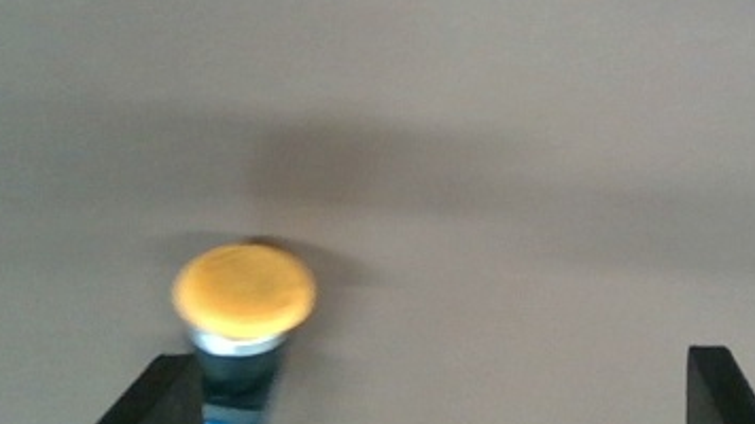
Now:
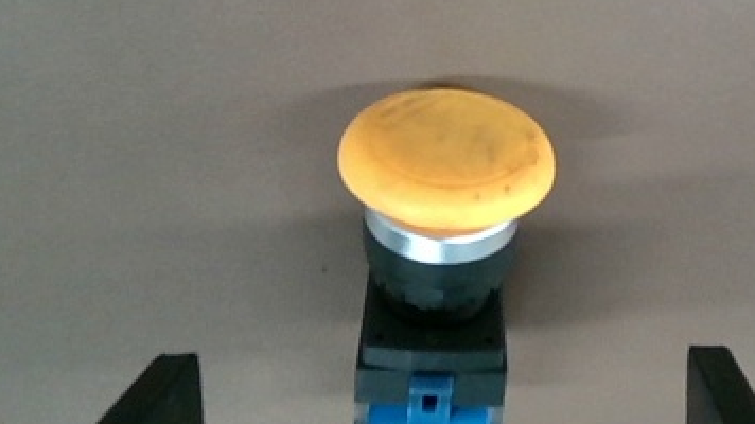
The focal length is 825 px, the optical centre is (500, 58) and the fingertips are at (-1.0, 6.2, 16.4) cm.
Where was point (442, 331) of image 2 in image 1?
[227, 396]
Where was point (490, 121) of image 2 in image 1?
[277, 273]
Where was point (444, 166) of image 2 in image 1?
[240, 299]
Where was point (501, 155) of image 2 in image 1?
[277, 296]
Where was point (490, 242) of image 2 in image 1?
[266, 344]
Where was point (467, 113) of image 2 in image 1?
[264, 266]
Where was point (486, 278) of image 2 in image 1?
[259, 366]
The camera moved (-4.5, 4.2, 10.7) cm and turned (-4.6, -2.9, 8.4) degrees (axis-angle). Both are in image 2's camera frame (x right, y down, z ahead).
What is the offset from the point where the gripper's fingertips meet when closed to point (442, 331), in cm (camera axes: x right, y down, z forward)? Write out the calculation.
Same point in image 1: (227, 396)
Lens distortion: small
With the camera's turn undone = (227, 396) rotated by (4.6, 2.9, -8.4) degrees = (325, 348)
Shift in x = 325 - 442 = -117 px
Pixels from centre = 325 - 500 = -175 px
Depth = (focal length * move right - pixels from centre * move ahead) / shift = (825 * (-4.5) - (-175) * 10.7) / (-117) = (-3712.5 - (-1872.5)) / (-117) = -1840 / (-117) = 15.7 cm
Right of the camera = (x - centre x) * depth / focal length = (442 - 500) * 15.7 / 825 = -1.1 cm
Down from the camera = (y - centre y) * depth / focal length = (331 - 58) * 15.7 / 825 = 5.2 cm
From the fingertips = (right, down, depth) - fingertips = (-1.1, 5.2, 15.7) - (-1.0, 6.2, 16.4) = (-0.1, -1.0, -0.7) cm
Would closing now pinch that exact spot? maybe
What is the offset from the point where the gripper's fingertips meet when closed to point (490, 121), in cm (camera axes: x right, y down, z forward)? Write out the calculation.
Same point in image 1: (277, 273)
Lens distortion: small
With the camera's turn undone = (277, 273) rotated by (4.6, 2.9, -8.4) degrees = (353, 228)
Shift in x = 353 - 490 = -137 px
Pixels from centre = 353 - 500 = -147 px
Depth = (focal length * move right - pixels from centre * move ahead) / shift = (825 * (-4.5) - (-147) * 10.7) / (-137) = (-3712.5 - (-1572.9)) / (-137) = -2139.6 / (-137) = 15.6 cm
Right of the camera = (x - centre x) * depth / focal length = (490 - 500) * 15.6 / 825 = -0.2 cm
Down from the camera = (y - centre y) * depth / focal length = (121 - 58) * 15.6 / 825 = 1.2 cm
From the fingertips = (right, down, depth) - fingertips = (-0.2, 1.2, 15.6) - (-1.0, 6.2, 16.4) = (0.8, -5.0, -0.8) cm
Would closing now pinch that exact spot? no
